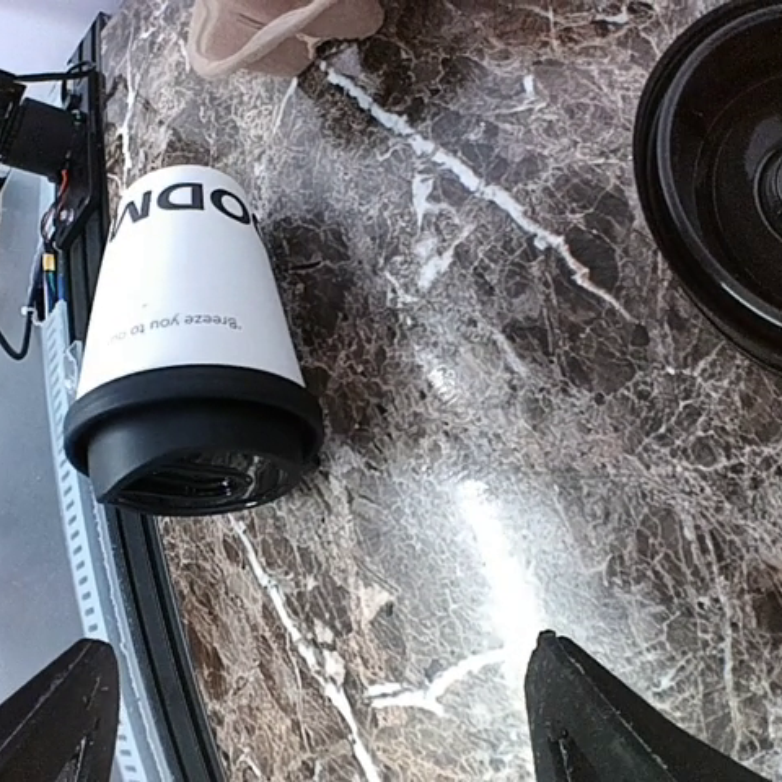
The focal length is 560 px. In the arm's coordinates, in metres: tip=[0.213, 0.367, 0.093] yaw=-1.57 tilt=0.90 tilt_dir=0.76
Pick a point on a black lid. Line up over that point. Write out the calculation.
Black lid: at (746, 121)
Spot straight below the gripper: (502, 595)
Gap right in the picture: about 0.088 m
Gap up in the picture: about 0.116 m
Picture right, in the arm's axes = (cos(yaw), sin(yaw)) = (cos(-1.57), sin(-1.57)) = (0.001, -1.000)
Picture up, in the arm's axes = (-sin(yaw), cos(yaw)) = (1.000, 0.001)
Move = gap right * picture right + gap up * picture up = 0.088 * (0.001, -1.000) + 0.116 * (1.000, 0.001) = (0.116, -0.088) m
Target = tip + move = (0.213, 0.367) + (0.116, -0.088) = (0.329, 0.279) m
Length of the move = sqrt(0.116^2 + (-0.088)^2) = 0.146 m
Already lined up (within 0.02 m)? 0.146 >= 0.02, so no
